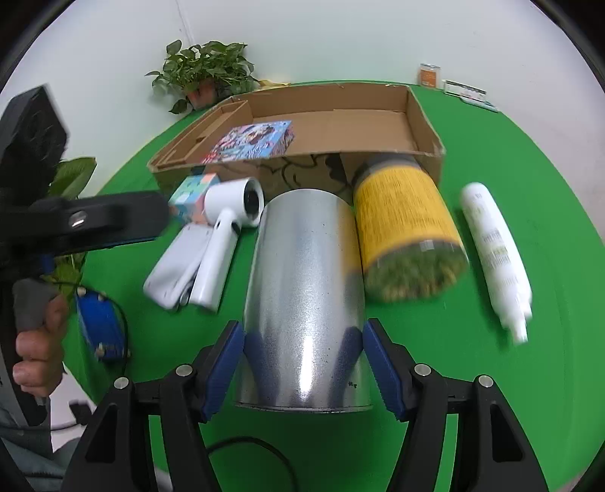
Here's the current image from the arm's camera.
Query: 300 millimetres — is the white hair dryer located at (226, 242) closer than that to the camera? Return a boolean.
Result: True
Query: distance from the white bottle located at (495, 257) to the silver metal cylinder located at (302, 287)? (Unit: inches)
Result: 6.6 inches
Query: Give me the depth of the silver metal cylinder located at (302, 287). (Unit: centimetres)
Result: 13.2 centimetres
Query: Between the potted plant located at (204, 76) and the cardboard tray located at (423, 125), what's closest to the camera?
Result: The cardboard tray
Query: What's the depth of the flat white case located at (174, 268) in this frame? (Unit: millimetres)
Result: 228 millimetres
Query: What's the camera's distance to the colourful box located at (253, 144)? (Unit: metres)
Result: 0.331 metres
